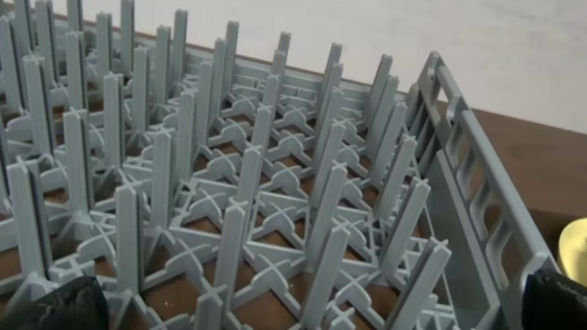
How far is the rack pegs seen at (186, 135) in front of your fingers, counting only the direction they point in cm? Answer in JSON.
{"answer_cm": 22.0}
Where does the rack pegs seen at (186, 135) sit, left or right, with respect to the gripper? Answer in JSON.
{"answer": "left"}
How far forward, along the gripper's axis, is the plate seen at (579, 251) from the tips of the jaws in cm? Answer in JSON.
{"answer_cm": 22.1}
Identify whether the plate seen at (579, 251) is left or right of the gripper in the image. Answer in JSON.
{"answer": "right"}
